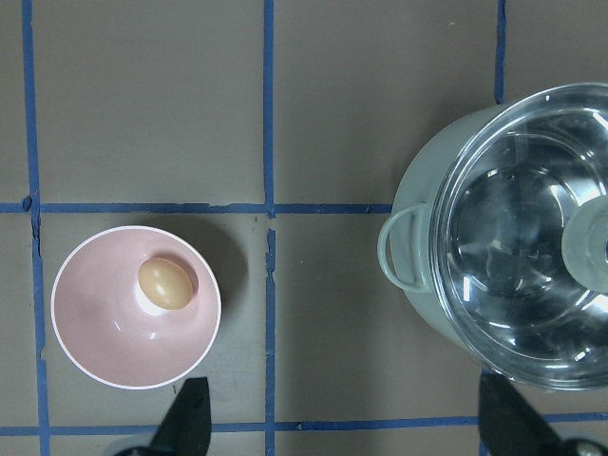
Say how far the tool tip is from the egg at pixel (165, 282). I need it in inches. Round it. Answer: 12 in
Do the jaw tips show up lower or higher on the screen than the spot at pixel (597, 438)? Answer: higher
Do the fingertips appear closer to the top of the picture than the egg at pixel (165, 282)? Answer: no
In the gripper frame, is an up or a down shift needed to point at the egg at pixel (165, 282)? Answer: down
